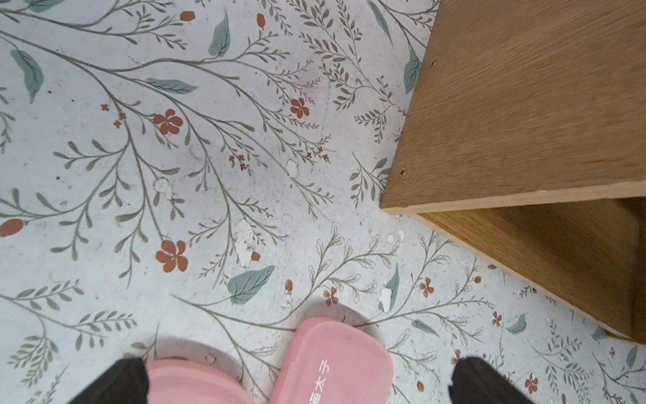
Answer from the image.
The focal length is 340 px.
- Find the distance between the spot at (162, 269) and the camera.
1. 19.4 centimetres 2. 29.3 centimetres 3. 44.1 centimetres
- 1.
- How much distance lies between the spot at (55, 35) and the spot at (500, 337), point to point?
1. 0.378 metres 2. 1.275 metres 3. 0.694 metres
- 1.
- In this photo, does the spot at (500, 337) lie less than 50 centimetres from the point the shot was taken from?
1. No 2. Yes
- 2.
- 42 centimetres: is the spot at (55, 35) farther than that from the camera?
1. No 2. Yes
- 1.
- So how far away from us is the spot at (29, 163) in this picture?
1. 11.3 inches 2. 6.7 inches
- 2.
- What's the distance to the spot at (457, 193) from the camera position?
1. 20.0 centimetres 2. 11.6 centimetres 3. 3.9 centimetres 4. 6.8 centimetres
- 1.
